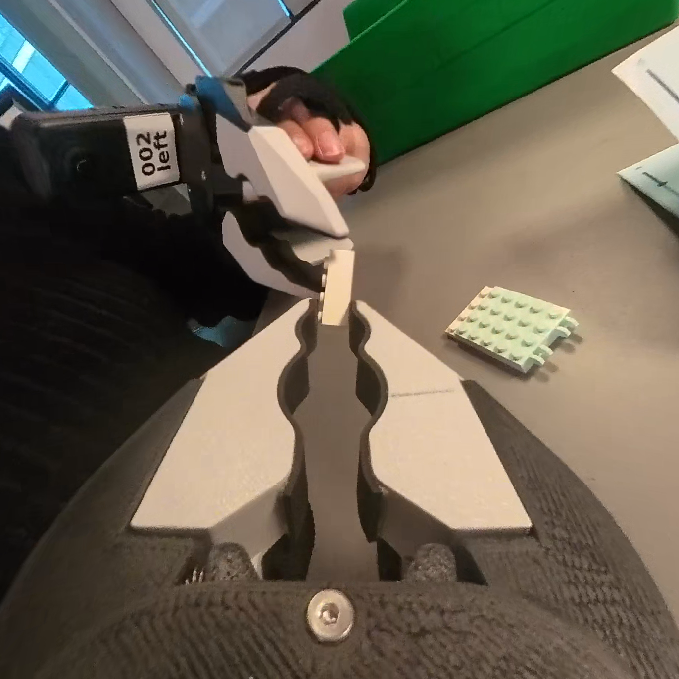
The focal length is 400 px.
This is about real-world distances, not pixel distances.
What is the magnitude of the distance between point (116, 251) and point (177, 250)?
2.21 inches

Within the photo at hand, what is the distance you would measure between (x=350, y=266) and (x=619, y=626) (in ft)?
0.406

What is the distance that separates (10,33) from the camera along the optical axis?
2.665m

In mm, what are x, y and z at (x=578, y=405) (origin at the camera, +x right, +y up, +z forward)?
(89, -25, 150)

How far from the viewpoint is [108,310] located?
27.6 cm

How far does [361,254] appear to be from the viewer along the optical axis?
1.019 feet

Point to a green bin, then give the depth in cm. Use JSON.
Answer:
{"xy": [502, 18], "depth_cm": 27.1}

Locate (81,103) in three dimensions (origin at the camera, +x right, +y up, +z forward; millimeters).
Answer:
(-1868, 1707, 2855)

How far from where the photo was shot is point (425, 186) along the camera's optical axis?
12.42 inches

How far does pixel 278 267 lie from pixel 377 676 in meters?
0.156

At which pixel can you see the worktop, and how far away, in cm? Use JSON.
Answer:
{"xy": [502, 223], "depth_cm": 23.5}

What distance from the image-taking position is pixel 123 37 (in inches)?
99.38

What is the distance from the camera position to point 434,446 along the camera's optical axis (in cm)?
7.8

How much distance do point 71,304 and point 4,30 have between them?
12.407 ft

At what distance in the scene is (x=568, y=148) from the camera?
0.242 metres

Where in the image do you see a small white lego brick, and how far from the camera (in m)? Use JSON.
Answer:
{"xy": [338, 294], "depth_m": 0.147}

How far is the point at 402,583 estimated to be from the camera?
0.054 metres

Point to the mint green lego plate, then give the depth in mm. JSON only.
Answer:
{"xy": [512, 329], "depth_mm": 181}
